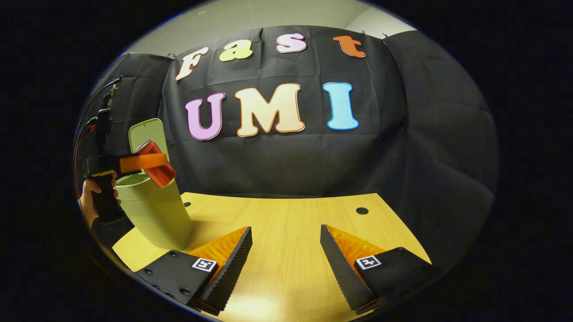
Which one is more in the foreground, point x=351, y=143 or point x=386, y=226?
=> point x=386, y=226
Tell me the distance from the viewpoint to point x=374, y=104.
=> 56.3 centimeters
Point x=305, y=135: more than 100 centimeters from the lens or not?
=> no
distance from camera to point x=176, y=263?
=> 5.7 centimeters
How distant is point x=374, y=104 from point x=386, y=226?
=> 64.4 centimeters
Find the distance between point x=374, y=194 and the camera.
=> 60.7 centimeters
